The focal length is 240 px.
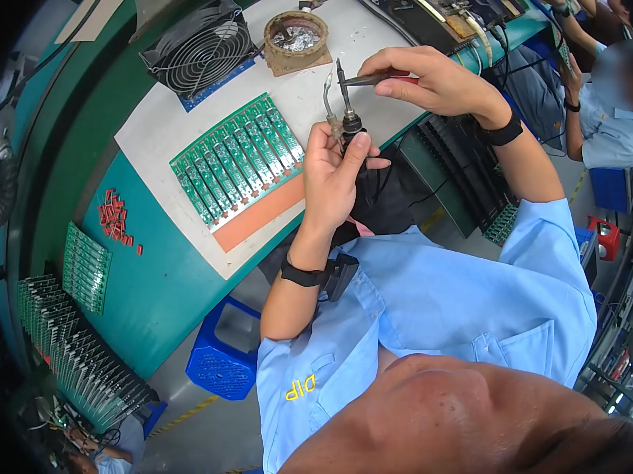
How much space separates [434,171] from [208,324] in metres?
0.886

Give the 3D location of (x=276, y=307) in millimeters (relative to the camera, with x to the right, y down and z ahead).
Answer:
(-61, 105, 351)

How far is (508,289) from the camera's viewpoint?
0.619ft

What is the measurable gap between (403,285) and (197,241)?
11.82 inches

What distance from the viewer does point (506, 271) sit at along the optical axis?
0.643ft

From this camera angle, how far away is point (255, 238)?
0.330m

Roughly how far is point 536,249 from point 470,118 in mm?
188

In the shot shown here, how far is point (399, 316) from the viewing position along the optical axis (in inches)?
10.88

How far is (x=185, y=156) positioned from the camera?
0.288 m

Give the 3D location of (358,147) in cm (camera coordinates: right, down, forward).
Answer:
(4.3, -9.3, 24.0)

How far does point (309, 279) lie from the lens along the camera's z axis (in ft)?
1.064

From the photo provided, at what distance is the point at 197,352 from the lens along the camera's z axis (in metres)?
0.713

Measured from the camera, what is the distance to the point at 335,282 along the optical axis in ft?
1.106

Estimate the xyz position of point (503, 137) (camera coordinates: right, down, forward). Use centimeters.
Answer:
(22.2, -12.1, 20.9)

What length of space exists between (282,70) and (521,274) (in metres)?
0.390

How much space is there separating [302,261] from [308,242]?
0.033m

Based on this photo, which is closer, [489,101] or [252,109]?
[489,101]

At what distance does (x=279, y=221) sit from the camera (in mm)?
329

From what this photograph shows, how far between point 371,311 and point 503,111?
313 mm
